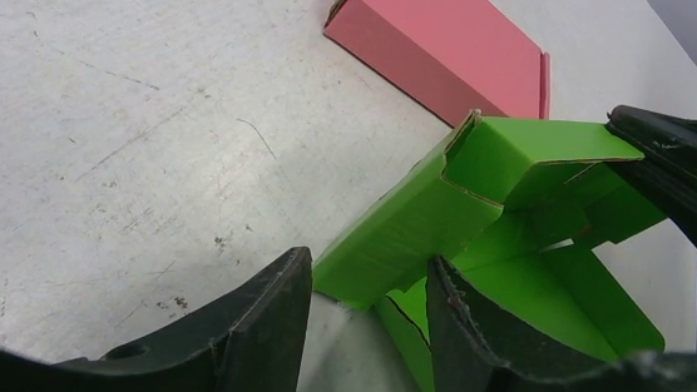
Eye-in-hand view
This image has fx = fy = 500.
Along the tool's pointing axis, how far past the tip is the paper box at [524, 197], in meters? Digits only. 0.074
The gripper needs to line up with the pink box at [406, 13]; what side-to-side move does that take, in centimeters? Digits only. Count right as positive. 1.4
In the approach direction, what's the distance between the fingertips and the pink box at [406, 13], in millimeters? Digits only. 135
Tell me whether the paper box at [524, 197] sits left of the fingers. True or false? false
